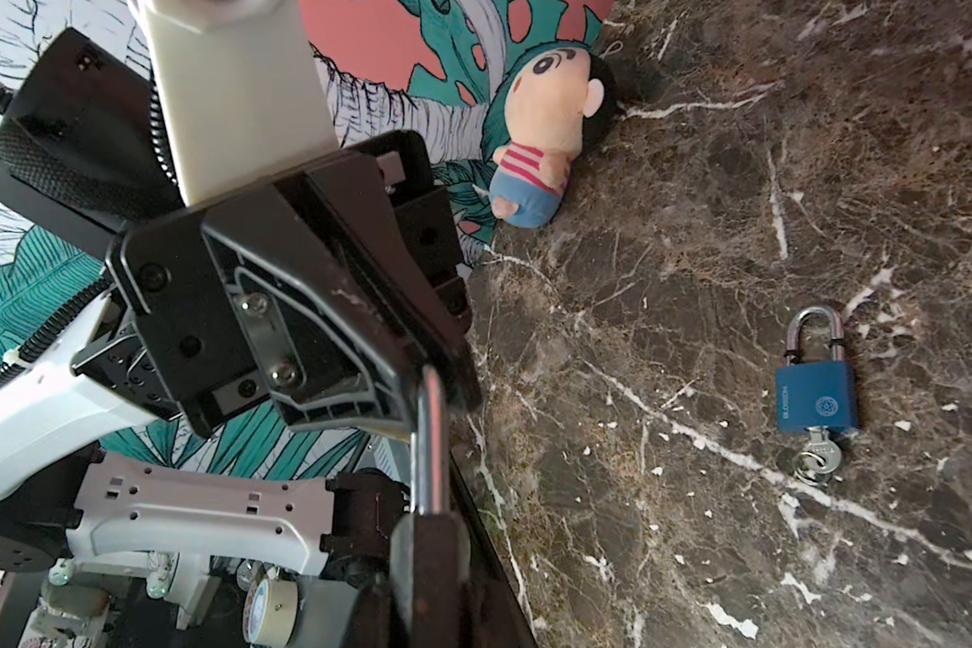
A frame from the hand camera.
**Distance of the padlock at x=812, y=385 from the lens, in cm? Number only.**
30.6

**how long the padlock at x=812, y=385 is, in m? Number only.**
0.072

